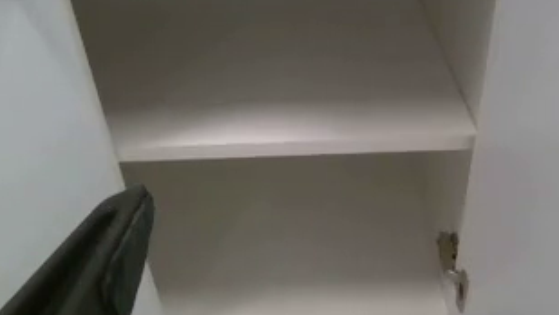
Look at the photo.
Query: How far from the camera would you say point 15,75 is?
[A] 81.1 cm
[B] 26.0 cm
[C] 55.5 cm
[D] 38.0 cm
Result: [C]
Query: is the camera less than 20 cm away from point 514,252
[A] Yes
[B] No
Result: [B]
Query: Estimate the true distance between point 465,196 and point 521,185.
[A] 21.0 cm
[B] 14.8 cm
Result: [B]
